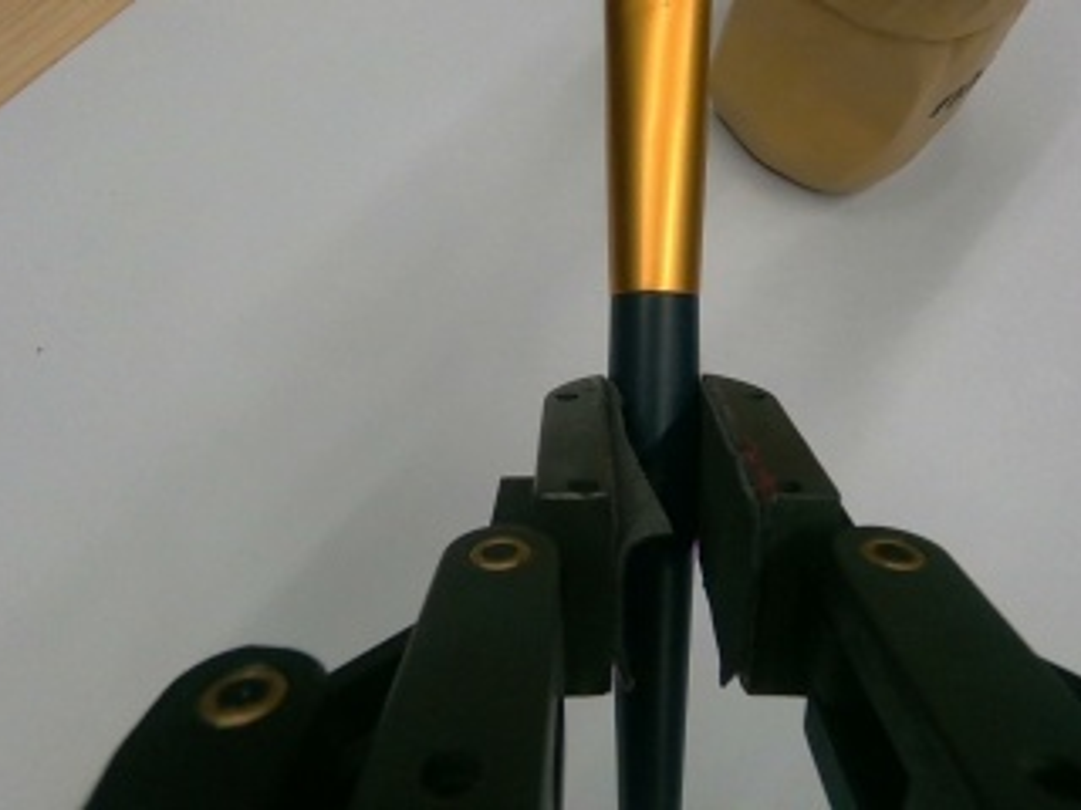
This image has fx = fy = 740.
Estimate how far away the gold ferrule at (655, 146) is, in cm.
8.6
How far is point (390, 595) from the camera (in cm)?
19.0
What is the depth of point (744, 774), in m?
0.178
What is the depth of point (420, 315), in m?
0.213
